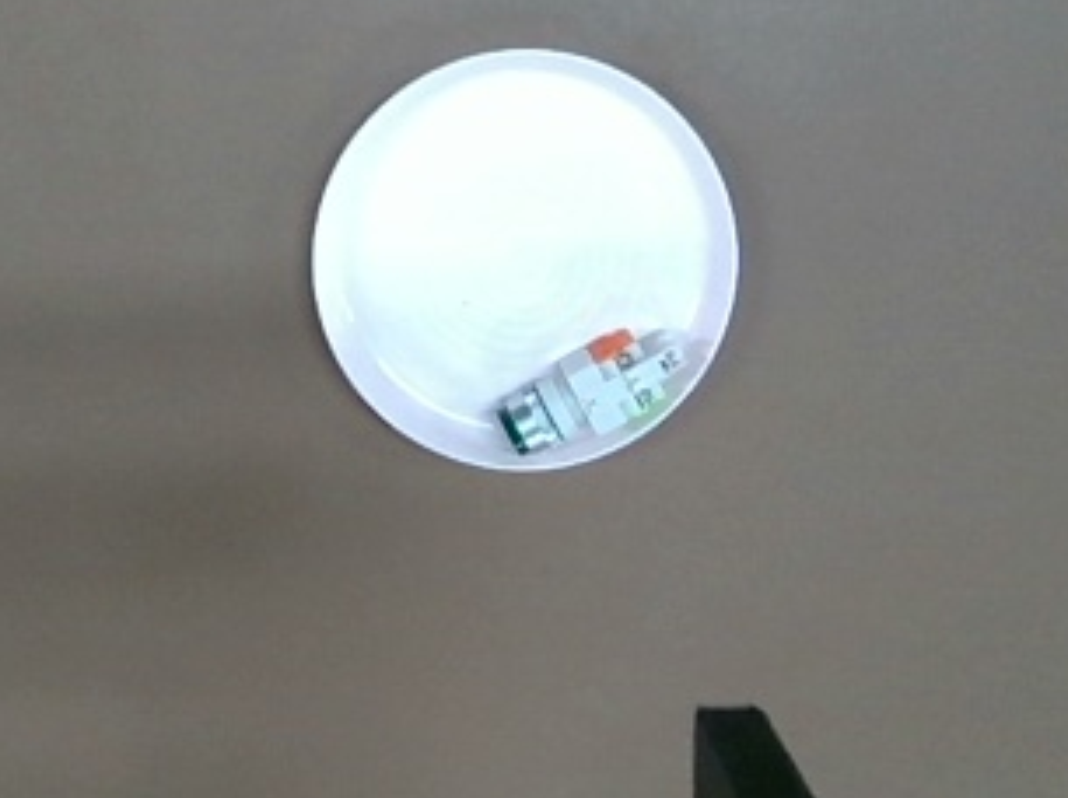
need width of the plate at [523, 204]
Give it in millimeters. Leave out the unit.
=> 185
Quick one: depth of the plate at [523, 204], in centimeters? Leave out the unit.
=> 59.9
